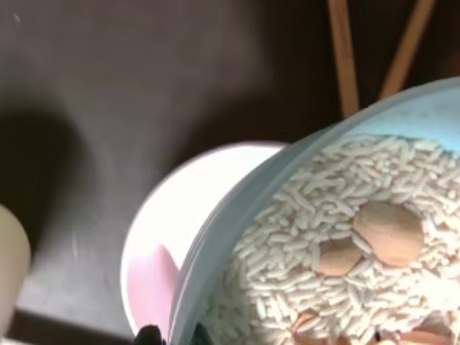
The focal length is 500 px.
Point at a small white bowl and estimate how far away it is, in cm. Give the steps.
Position in the image: (190, 193)
Endpoints: (126, 313), (232, 145)
Size in pixels = √((232 − 126)² + (313 − 145)²) = 199 px
True size ≈ 8.6 cm
Distance = focal length × true size / size in pixels = 500 × 8.6 / 199 = 21.6 cm
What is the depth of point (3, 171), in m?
0.253
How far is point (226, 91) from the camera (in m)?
0.244
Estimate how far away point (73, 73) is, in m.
0.243
